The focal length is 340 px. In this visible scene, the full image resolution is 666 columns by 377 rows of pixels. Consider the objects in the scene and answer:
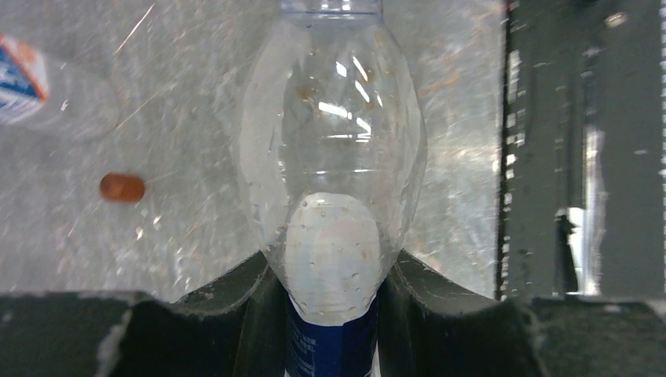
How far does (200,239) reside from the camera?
34.0 cm

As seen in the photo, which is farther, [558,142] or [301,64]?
[558,142]

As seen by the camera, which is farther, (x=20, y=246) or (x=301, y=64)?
(x=20, y=246)

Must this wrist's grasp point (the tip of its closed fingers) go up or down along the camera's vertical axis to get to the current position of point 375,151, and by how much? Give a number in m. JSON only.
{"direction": "up", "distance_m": 0.029}

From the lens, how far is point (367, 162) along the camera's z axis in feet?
0.29

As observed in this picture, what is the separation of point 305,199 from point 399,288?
0.03 m

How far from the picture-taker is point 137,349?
0.115 ft

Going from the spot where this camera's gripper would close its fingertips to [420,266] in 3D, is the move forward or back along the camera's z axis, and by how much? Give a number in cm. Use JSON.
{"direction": "back", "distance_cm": 5.2}

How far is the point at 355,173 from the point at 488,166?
23.6 cm

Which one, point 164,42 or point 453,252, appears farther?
point 164,42

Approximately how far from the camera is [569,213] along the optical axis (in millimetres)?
271

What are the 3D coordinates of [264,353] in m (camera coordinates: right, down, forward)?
(-0.017, 0.038, 0.079)

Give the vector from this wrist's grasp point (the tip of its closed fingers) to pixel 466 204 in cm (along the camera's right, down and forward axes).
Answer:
(11.1, -0.6, 14.1)

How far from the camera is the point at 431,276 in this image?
0.296 ft

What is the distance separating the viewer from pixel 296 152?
0.09 m

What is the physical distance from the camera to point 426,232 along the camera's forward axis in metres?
0.29

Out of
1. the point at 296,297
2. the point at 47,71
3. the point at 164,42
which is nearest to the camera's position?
the point at 296,297

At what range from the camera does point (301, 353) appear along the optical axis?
0.10 metres

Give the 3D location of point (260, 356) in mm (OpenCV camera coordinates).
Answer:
(-17, 37, 75)

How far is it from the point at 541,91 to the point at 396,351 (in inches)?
11.03

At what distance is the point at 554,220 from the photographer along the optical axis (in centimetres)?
27.4

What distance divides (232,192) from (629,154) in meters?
0.34

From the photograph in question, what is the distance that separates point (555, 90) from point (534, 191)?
86 mm

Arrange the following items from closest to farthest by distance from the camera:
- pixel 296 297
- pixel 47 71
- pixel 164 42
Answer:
1. pixel 296 297
2. pixel 47 71
3. pixel 164 42

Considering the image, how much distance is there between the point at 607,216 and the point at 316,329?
0.915 feet

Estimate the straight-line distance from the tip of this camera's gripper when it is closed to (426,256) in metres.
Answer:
0.17

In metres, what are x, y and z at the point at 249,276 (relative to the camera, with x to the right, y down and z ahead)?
(-0.023, 0.023, 0.089)
